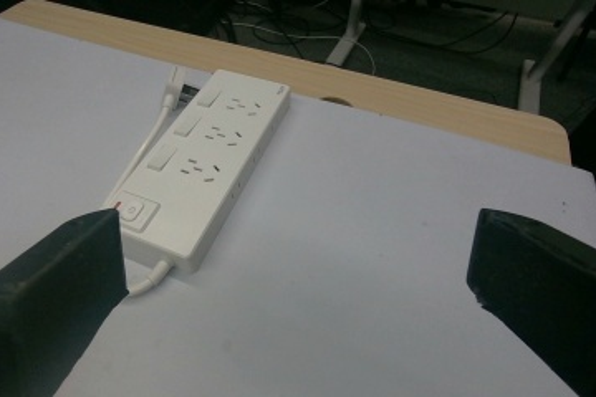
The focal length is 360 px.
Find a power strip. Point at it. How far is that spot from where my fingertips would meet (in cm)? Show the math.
Where the fingertips would meet: at (289, 218), depth ≈ 11.2 cm
Power strip: at (209, 156), depth ≈ 31.4 cm
Forward = object depth - fingertip depth = 31.4 - 11.2 = 20.2 cm
Right of the fingertips ≈ -5.4 cm
Down from the fingertips ≈ -4.3 cm
Straight-line distance = √(forward² + right² + down²) = √(20.2² + (-5.4)² + (-4.3)²) = 21.3 cm
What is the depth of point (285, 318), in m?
0.254
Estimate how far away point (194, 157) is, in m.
0.314
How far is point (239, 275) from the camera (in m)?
0.274
